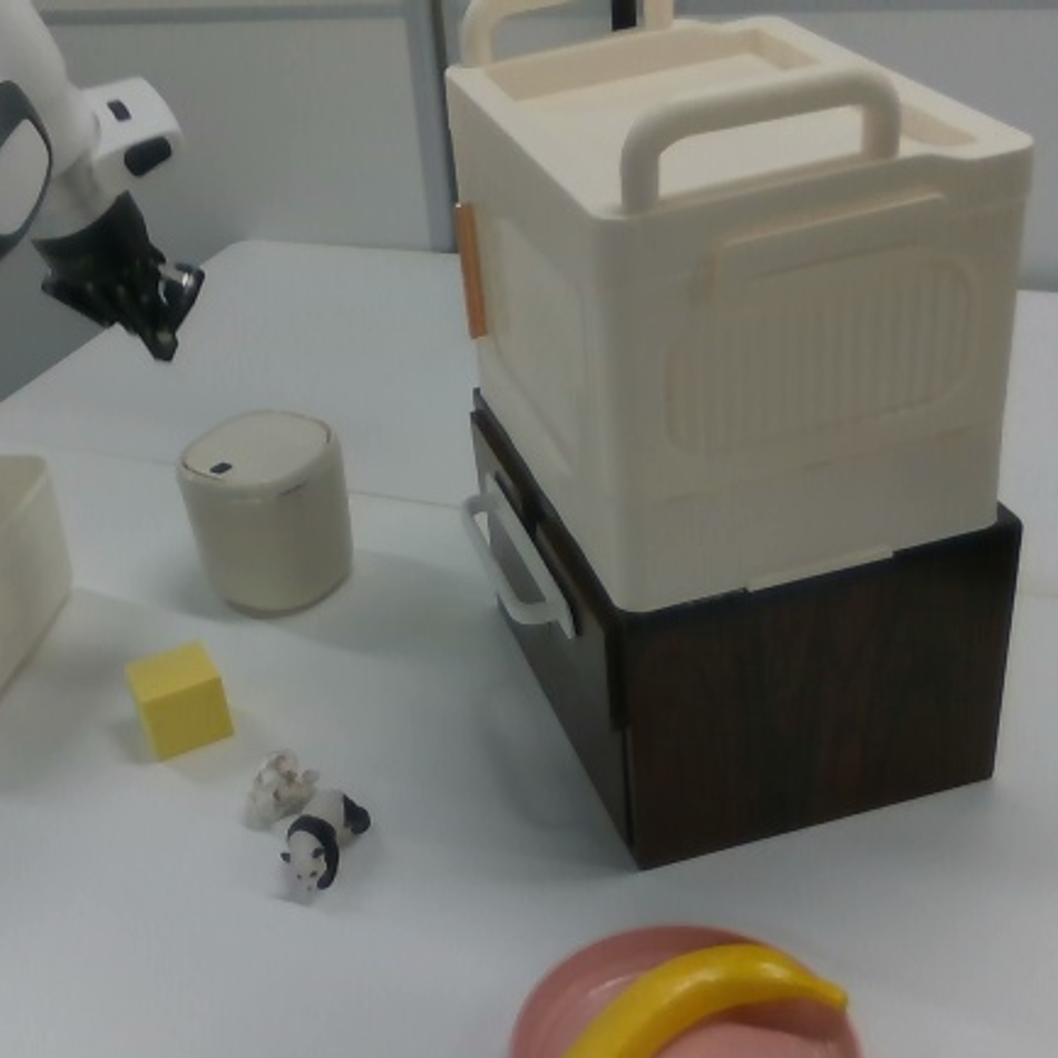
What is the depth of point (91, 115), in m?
0.946
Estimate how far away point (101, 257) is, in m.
1.003
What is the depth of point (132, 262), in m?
1.023
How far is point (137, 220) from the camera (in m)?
1.018
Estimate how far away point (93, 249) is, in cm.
99.5
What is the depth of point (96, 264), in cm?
100.6
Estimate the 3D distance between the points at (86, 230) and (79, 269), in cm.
3.4
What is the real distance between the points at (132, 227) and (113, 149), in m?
0.072
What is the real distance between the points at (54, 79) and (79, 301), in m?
0.225
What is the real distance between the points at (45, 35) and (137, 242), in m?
0.166
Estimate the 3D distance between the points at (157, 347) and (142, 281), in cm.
8.6
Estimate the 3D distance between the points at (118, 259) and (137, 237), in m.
0.021
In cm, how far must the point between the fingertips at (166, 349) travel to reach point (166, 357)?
1.3
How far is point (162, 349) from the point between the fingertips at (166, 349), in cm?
1.9
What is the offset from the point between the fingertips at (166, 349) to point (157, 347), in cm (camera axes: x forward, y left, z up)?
-2.1, 0.4, -0.2
